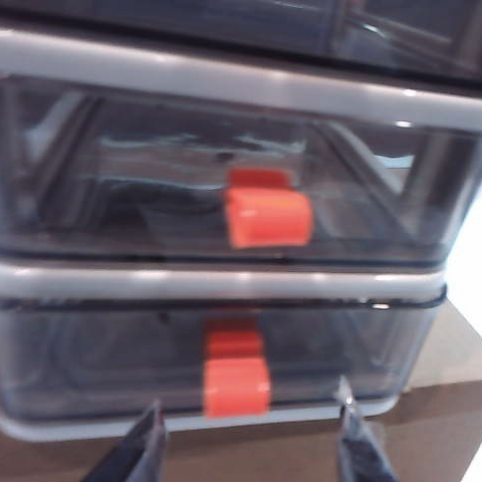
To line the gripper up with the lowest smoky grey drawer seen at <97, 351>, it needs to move 4.7 centimeters to the left.
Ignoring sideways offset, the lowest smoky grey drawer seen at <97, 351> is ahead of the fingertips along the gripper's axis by 3.3 centimeters.
